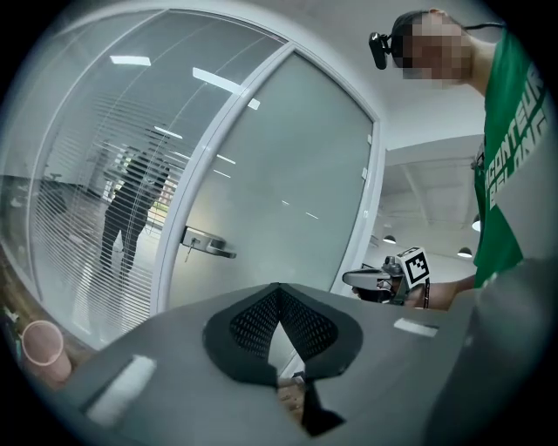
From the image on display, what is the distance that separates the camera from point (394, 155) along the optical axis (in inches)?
34.53

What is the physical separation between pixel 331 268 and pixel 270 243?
0.459 m

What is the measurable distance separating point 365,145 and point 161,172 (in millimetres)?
1261

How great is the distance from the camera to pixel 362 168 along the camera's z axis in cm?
81.6

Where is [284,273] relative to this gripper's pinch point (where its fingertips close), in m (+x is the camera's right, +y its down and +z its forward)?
(0.021, 0.220, 0.529)

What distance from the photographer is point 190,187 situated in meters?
0.413

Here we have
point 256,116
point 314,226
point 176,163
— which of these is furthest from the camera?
point 314,226

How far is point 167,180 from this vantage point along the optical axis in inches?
15.07

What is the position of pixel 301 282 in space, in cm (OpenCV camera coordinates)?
(12.5, 35.5, 68.8)

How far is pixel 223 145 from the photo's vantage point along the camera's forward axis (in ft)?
1.553

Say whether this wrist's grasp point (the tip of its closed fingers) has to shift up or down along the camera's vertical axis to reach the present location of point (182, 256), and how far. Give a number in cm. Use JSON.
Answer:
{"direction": "down", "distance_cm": 9.6}

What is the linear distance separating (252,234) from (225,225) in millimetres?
121

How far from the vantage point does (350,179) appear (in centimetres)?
77.2

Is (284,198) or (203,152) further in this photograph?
(284,198)

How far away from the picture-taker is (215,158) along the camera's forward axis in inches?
18.41

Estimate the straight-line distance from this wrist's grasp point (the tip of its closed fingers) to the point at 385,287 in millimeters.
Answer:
278

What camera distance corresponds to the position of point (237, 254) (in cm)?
54.0

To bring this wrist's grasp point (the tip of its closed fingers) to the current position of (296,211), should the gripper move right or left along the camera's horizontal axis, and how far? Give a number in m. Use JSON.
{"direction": "right", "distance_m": 0.079}

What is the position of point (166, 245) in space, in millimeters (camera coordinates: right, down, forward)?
(-418, 95, 393)

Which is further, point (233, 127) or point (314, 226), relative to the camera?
point (314, 226)

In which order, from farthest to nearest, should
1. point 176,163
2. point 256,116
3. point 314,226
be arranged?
1. point 314,226
2. point 256,116
3. point 176,163

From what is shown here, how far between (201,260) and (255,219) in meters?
0.283

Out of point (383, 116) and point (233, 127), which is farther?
point (383, 116)

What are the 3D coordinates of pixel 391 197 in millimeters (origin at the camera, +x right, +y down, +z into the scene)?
(3676, -728, 3464)

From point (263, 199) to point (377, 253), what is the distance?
727.1 centimetres

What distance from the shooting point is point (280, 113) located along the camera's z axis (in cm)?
55.1

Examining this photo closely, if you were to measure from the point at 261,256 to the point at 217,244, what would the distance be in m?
0.203
